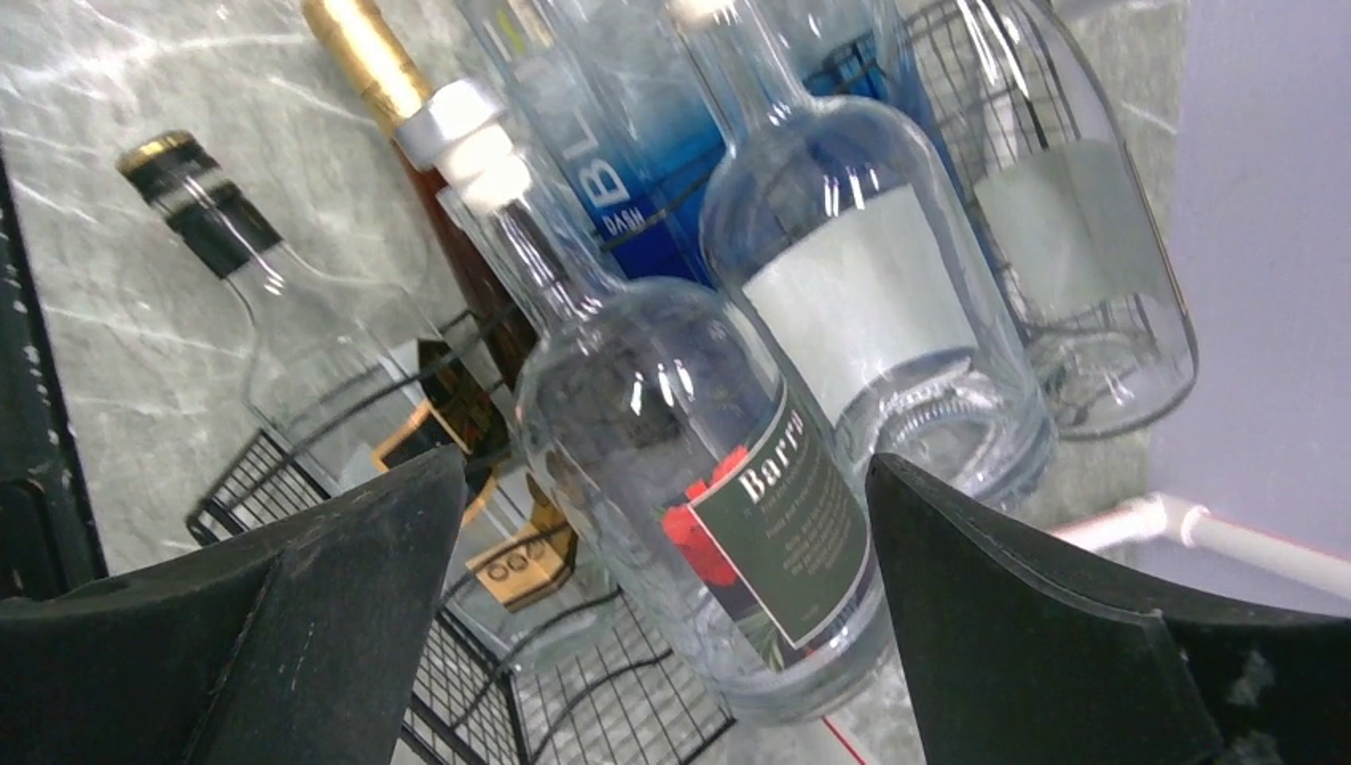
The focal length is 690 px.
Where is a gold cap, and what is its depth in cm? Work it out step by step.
Position in the image: (166, 142)
Opposite edges: (116, 168), (187, 132)
Size in the image = sqrt((187 - 116)^2 + (168 - 132)^2) = 80 px
True size: about 2.7 cm
Distance from the camera = focal length * true size / size in the image = 690 * 2.7 / 80 = 23.3 cm
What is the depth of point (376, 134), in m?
0.334
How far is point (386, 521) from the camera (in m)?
0.111
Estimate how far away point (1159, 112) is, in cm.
50.7
